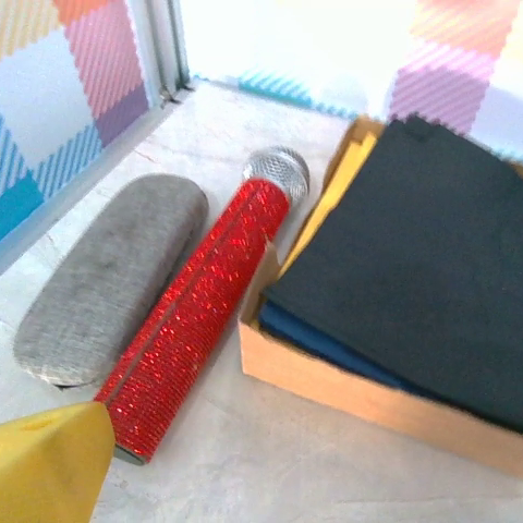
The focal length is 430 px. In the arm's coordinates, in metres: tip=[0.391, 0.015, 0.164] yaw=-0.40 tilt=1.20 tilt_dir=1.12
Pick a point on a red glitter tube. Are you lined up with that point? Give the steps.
Red glitter tube: pixel (197, 316)
Going straight down, the gripper lands: below the picture
Offset right in the picture ≈ -0.055 m
Offset up in the picture ≈ 0.100 m
Picture right, in the arm's axes = (cos(yaw), sin(yaw)) = (cos(-0.40), sin(-0.40)) = (0.921, -0.389)
Picture up, in the arm's axes = (-sin(yaw), cos(yaw)) = (0.389, 0.921)
Move = offset right × picture right + offset up × picture up = -0.055 × (0.921, -0.389) + 0.100 × (0.389, 0.921) = (-0.012, 0.113) m
New position = tip + move = (0.391, 0.015) + (-0.012, 0.113) = (0.379, 0.128) m
Length of the move = √((-0.012)² + 0.113²) = 0.114 m
Lined up (within 0.02 m)? 0.114 ≥ 0.02, so no
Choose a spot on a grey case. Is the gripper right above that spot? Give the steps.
Grey case: pixel (105, 278)
Going straight down, the gripper lands: below the picture
Offset right in the picture ≈ -0.112 m
Offset up in the picture ≈ 0.123 m
Picture right, in the arm's axes = (cos(yaw), sin(yaw)) = (cos(-0.40), sin(-0.40)) = (0.921, -0.389)
Picture up, in the arm's axes = (-sin(yaw), cos(yaw)) = (0.389, 0.921)
Move = offset right × picture right + offset up × picture up = -0.112 × (0.921, -0.389) + 0.123 × (0.389, 0.921) = (-0.055, 0.157) m
New position = tip + move = (0.391, 0.015) + (-0.055, 0.157) = (0.336, 0.172) m
Length of the move = √((-0.055)² + 0.157²) = 0.166 m
Lined up (within 0.02 m)? 0.166 ≥ 0.02, so no
